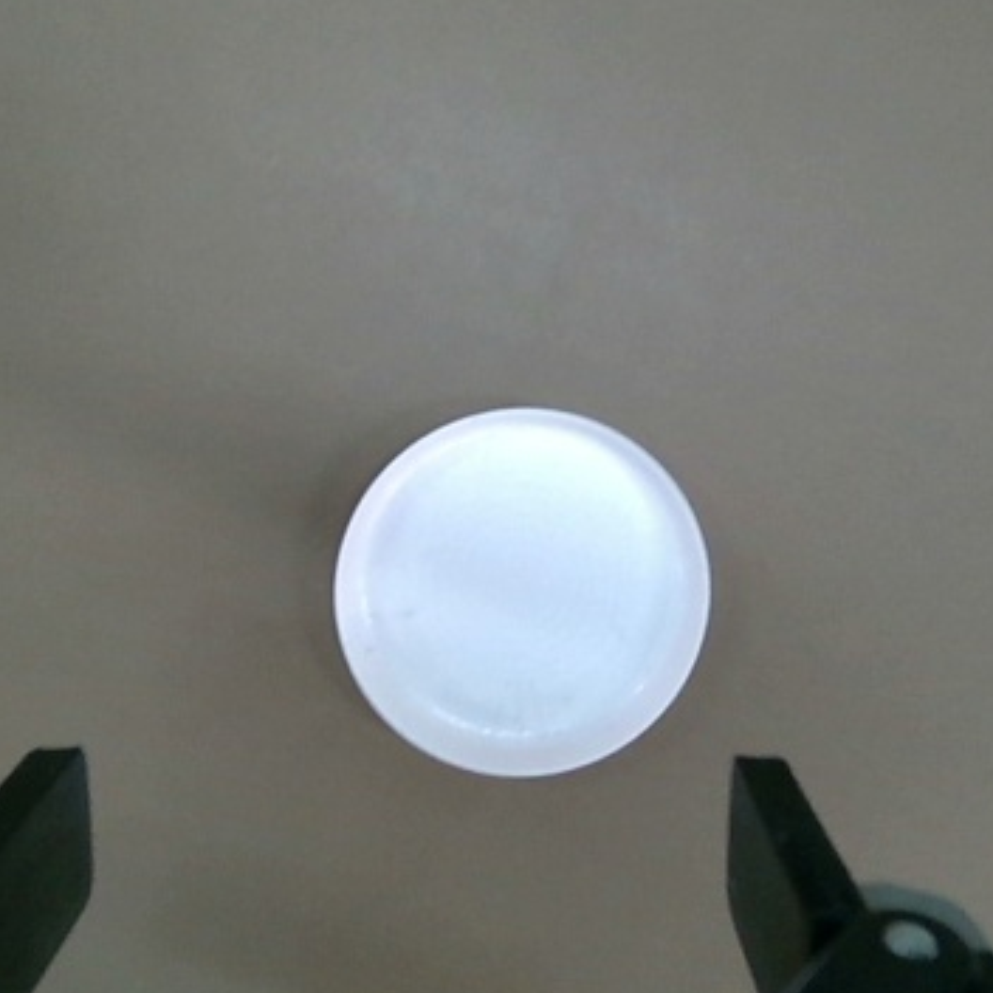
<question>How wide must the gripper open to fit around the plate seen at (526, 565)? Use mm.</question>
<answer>185 mm.</answer>
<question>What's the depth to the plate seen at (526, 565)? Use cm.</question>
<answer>54.9 cm.</answer>
